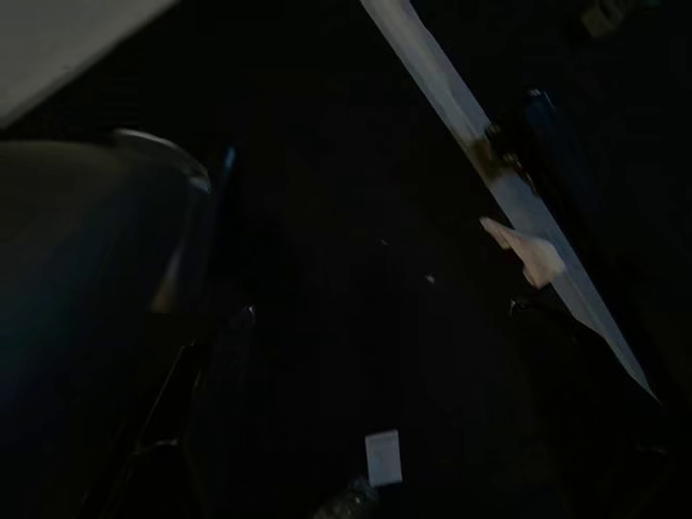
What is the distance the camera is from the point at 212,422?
7.9cm

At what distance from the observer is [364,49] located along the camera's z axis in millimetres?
446

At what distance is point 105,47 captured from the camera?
0.469m

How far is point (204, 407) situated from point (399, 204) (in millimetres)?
375

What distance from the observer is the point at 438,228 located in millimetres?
427

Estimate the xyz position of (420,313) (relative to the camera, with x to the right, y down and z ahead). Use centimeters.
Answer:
(7.1, 5.6, 42.3)

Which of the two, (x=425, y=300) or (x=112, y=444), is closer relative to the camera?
(x=112, y=444)

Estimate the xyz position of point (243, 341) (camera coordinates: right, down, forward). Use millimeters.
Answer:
(-24, 20, 103)

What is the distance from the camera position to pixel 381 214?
0.436 meters

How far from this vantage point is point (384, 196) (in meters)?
0.437

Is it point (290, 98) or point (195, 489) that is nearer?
point (195, 489)

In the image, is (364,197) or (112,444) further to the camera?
(364,197)

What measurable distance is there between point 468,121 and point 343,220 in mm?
156

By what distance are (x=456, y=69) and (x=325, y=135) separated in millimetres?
147

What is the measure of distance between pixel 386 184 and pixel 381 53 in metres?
0.134

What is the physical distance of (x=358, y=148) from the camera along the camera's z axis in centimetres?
44.5

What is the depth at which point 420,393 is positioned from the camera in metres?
0.416

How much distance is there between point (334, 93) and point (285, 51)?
70 millimetres

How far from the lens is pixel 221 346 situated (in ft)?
0.286

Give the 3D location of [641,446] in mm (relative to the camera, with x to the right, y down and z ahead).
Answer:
(43, 28, 64)

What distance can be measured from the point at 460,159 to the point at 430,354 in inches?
7.51
